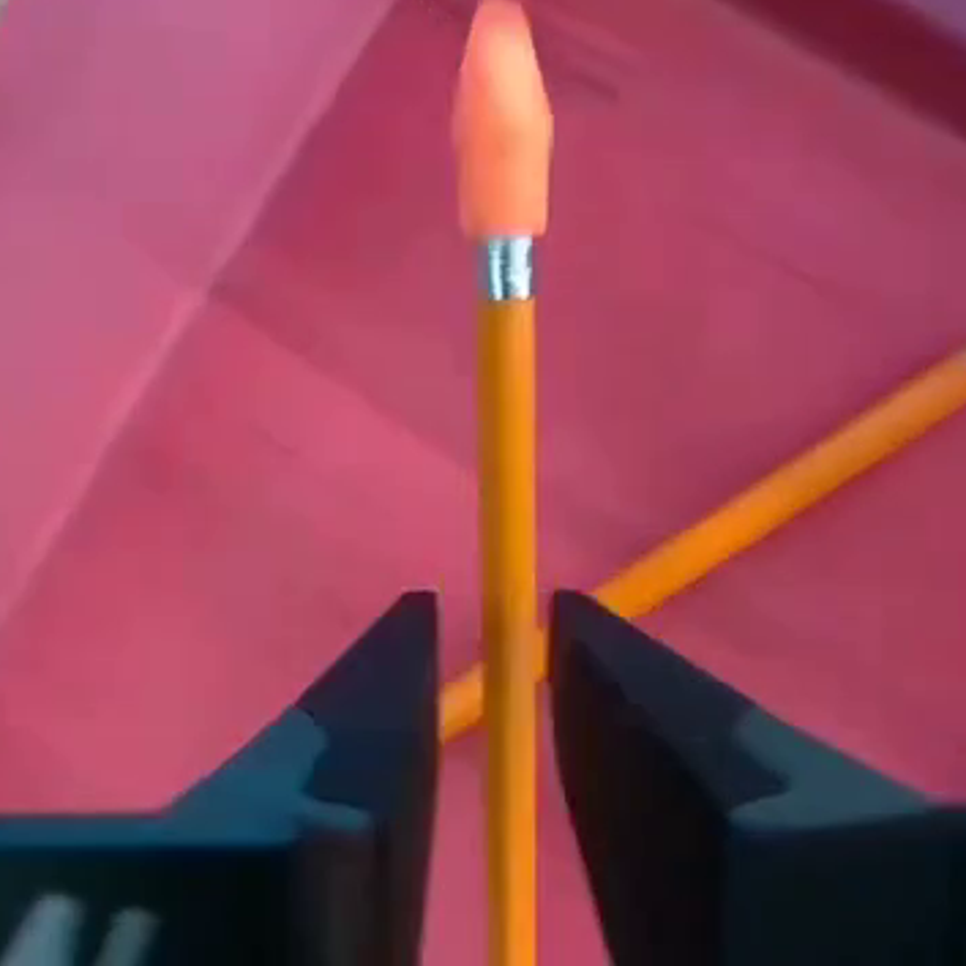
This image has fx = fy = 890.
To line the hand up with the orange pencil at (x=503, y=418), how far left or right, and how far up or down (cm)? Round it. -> Needs 0 cm to the left and 3 cm up to point at the orange pencil at (x=503, y=418).
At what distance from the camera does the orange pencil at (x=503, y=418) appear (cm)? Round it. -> Its depth is about 9 cm.
